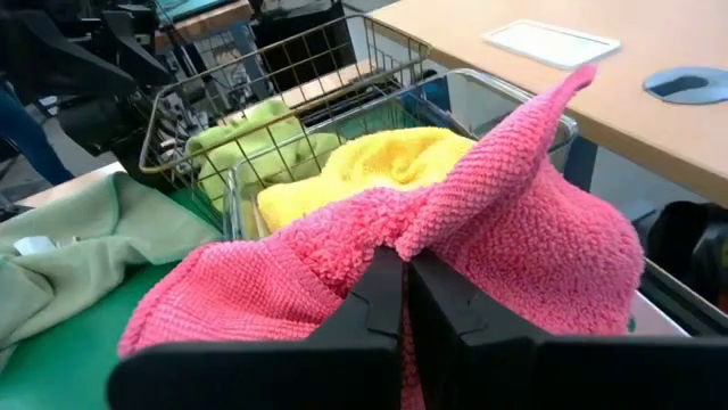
From the viewpoint of this photo, the pink towel at (469,207) is 0.09 meters away.
The distance between the lens and the spot at (410,199) is 0.11 meters.
From the lens, the spot at (524,167) is about 0.09 meters away.
Comparing the spot at (621,312) with the spot at (88,136), the nearer to the camera is the spot at (621,312).
The estimated distance from the pink towel at (469,207) to the spot at (557,309) is 0.04 meters.
The camera depth at the spot at (536,317) is 0.11 meters.
The straight-line distance between the spot at (524,167) and the spot at (410,199) is 0.03 meters.
Seen from the camera, the spot at (557,309) lies at a depth of 0.11 meters.
